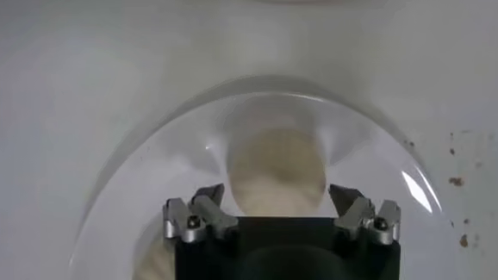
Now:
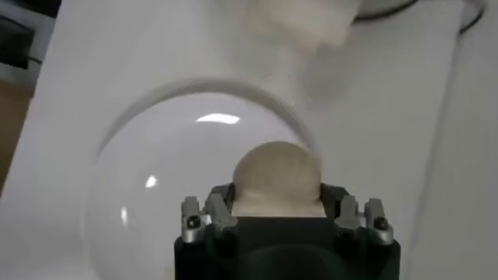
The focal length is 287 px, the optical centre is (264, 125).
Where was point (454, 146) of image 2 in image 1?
out of view
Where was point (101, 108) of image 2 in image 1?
[69, 176]
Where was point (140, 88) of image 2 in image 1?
[119, 127]
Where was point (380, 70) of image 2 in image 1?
out of view
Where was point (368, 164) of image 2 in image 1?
[486, 126]
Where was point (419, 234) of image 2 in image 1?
out of view
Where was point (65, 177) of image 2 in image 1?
out of view
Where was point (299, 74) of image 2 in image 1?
[339, 31]
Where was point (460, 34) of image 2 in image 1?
out of view
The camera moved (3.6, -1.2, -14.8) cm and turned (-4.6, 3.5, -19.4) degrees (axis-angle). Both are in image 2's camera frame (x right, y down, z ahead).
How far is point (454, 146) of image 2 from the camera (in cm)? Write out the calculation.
In image 1: out of view, so can't triangulate
Depth by eye ≈ 44.5 cm
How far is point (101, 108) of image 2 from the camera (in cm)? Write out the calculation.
In image 1: (69, 176)
Lens distortion: small
Corrected for the turn = (69, 176) rotated by (4.6, -3.5, 19.4) degrees = (41, 81)
Parallax in x = 41 − 101 = -60 px
Pixels from centre = 41 − 264 = -223 px
Depth = (focal length × move right − pixels from centre × move ahead) / parallax = (287 × 3.6 − (-223) × (-14.8)) / (-60) = (1033.2 − 3300.4) / (-60) = -2267.2 / (-60) = 37.8 cm
